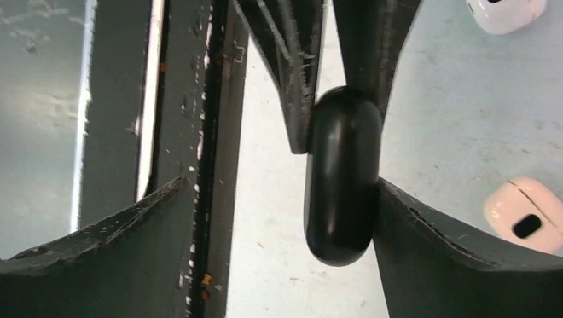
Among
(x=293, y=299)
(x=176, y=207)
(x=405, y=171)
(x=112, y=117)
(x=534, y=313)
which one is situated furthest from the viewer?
(x=112, y=117)

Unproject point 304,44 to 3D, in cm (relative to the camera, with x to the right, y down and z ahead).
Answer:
(0.8, -3.8, 12.0)

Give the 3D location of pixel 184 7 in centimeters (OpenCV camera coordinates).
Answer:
(-8.6, -13.5, 31.7)

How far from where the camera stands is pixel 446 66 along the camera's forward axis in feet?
0.903

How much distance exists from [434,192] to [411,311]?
20.1 centimetres

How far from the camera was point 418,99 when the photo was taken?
0.922ft

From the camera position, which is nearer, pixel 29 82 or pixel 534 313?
pixel 534 313

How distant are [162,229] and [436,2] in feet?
0.869

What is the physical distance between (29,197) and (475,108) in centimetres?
41.1

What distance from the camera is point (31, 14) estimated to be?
0.350 meters

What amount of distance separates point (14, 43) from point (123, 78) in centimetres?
13.1

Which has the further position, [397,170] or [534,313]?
[397,170]

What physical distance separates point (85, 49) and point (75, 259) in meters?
0.326

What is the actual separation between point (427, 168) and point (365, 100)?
175 mm

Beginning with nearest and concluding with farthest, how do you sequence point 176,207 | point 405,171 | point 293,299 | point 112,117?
1. point 176,207
2. point 405,171
3. point 293,299
4. point 112,117

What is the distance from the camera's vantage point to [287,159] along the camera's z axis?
1.003ft

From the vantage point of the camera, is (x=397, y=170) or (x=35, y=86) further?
(x=35, y=86)

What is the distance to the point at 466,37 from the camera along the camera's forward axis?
0.890ft

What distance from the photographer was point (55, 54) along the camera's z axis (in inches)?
13.63

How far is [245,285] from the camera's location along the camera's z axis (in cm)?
31.9

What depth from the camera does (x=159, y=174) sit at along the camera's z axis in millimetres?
330

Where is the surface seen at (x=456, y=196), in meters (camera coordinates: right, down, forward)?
(0.132, 0.028, 0.279)

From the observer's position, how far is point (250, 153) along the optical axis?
312 millimetres
